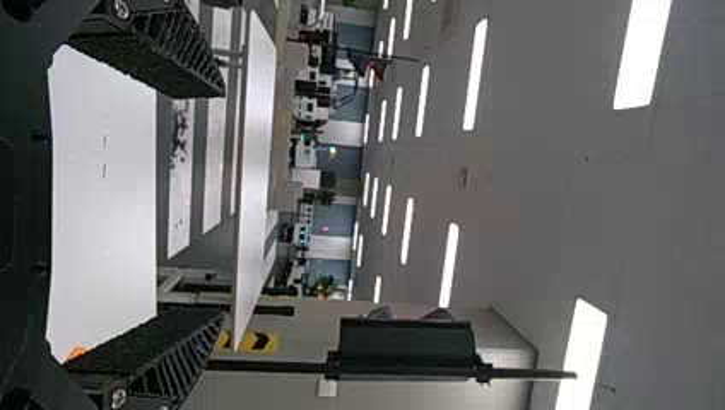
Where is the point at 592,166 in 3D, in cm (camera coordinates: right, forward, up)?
(147.1, 235.8, 23.6)

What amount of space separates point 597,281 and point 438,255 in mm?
2993

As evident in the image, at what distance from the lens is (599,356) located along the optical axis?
7.014 feet

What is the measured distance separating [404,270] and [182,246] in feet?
15.835

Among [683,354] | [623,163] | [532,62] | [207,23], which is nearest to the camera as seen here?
[683,354]

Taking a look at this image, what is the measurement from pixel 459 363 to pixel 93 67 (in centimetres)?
196.5

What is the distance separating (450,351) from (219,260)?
2.724m

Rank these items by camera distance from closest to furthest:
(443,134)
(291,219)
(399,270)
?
(443,134)
(399,270)
(291,219)

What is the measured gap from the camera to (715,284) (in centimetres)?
155.8

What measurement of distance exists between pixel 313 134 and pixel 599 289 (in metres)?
8.802

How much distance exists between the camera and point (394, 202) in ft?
27.854

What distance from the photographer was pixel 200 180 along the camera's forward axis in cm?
308.5

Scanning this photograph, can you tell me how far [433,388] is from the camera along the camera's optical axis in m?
2.714

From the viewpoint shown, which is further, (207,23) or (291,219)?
(291,219)

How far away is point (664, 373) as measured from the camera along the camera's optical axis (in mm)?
1746

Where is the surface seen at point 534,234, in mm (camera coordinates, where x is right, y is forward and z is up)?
(1360, 2929, -251)

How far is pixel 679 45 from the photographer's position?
182.7 centimetres

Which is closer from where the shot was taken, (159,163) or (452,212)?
(159,163)

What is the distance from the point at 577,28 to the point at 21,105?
325.7 centimetres

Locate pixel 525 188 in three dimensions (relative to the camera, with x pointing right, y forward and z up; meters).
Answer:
(1.378, 3.126, 0.123)

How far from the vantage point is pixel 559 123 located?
2735mm

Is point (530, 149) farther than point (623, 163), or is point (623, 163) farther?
point (530, 149)

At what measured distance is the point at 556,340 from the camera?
2.533 metres
